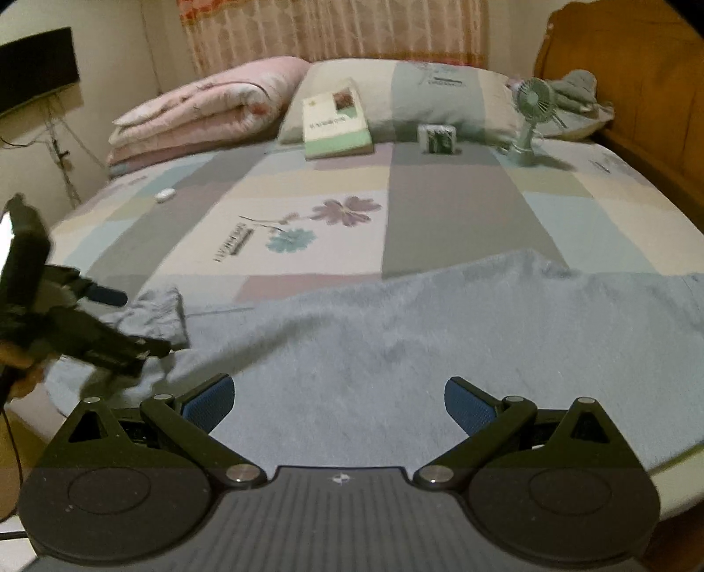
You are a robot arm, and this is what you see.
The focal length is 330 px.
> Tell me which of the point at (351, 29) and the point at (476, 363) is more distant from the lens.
the point at (351, 29)
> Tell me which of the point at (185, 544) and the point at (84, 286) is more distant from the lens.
the point at (84, 286)
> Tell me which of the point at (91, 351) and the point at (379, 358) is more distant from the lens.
the point at (379, 358)
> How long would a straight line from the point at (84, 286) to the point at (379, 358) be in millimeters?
286mm
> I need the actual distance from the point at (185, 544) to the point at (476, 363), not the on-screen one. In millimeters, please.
262mm
